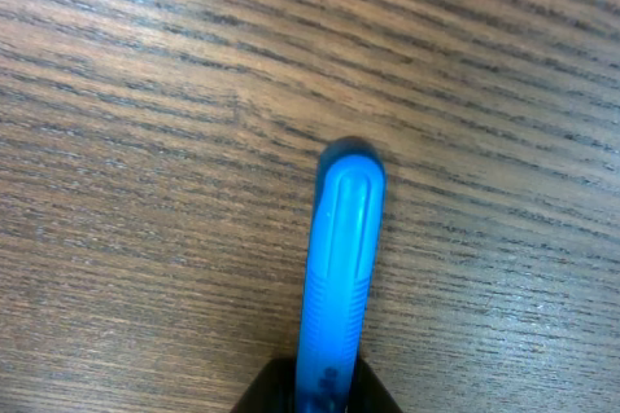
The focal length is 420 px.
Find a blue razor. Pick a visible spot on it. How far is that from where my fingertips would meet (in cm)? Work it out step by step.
Where the fingertips would meet: pixel (316, 381), depth: about 9.5 cm
Blue razor: pixel (350, 184), depth: about 6.6 cm
Forward = object depth - fingertip depth = 6.6 - 9.5 = -2.9 cm
Right of the fingertips: about 0.6 cm
Down from the fingertips: about -4.1 cm
Straight-line distance = sqrt(forward^2 + right^2 + down^2) = sqrt((-2.9)^2 + 0.6^2 + (-4.1)^2) = 5.1 cm
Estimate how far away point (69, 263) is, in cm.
8.4
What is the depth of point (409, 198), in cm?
7.5
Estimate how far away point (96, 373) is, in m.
0.100
